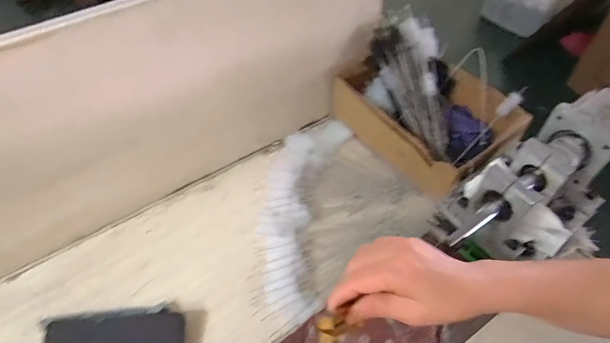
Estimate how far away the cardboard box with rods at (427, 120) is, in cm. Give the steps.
Edges: (373, 30), (506, 147)
Physical size ≈ 29.2 cm
Size in the image = √((506 − 373)² + (147 − 30)²) = 177 px
Focal length ≈ 370 px
Distance = focal length × physical size / size in the image = 370 × 29.2 / 177 = 61.0 cm
